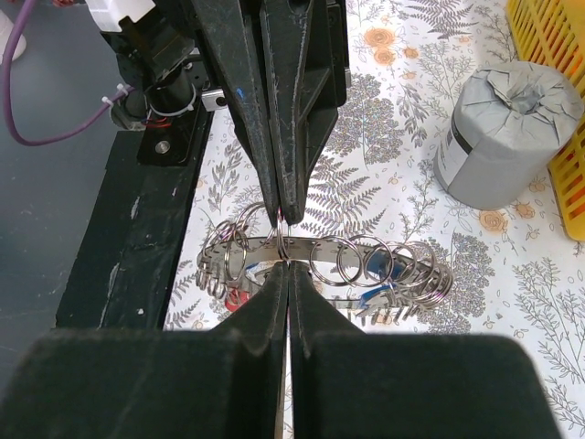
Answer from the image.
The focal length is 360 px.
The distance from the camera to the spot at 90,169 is 47.6 centimetres.
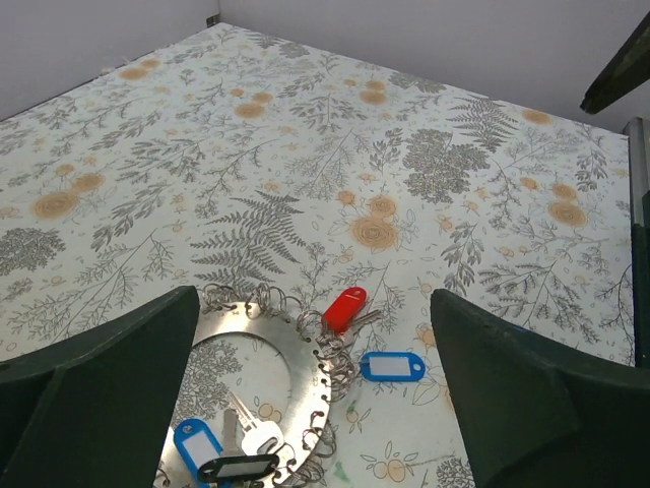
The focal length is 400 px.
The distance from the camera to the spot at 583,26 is 53.8 centimetres.
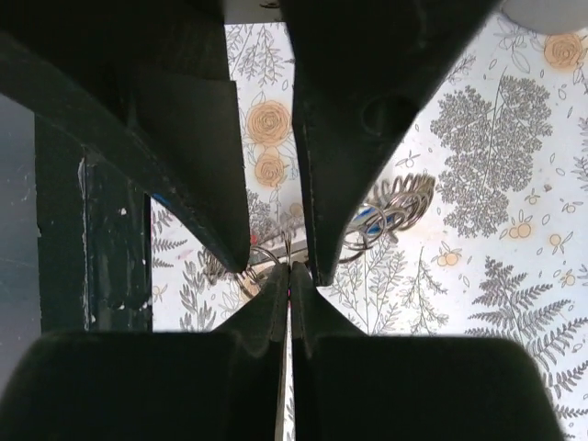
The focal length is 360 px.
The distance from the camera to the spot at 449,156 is 29.4 centimetres.
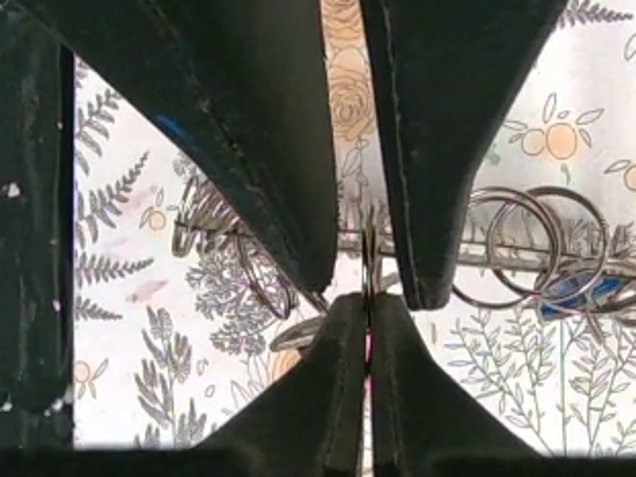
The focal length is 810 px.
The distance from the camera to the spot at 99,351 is 34.3 centimetres.
